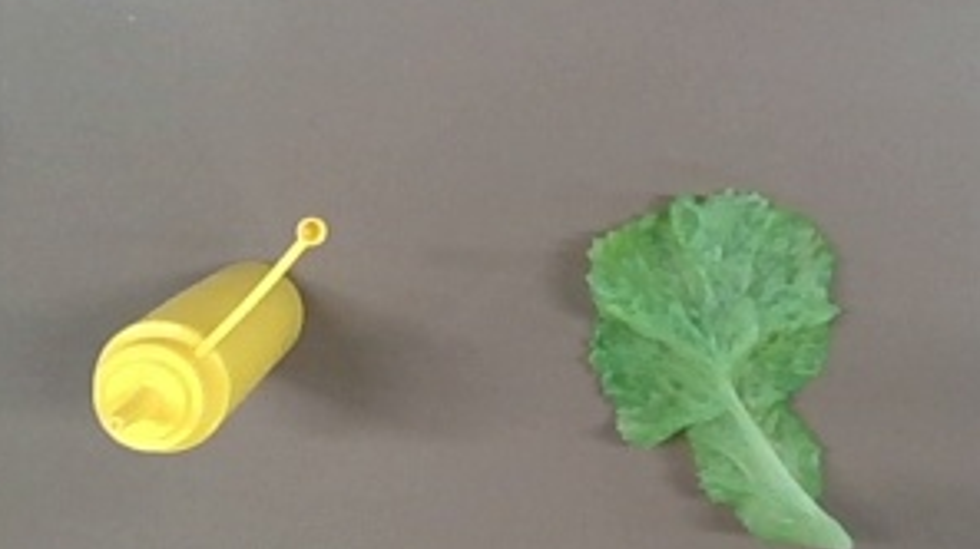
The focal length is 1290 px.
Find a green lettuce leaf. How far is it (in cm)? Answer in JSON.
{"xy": [713, 302], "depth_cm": 56.7}
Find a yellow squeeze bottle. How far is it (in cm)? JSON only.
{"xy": [190, 358], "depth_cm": 43.6}
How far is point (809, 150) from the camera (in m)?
0.58
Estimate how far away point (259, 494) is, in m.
0.60
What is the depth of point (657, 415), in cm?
57.8
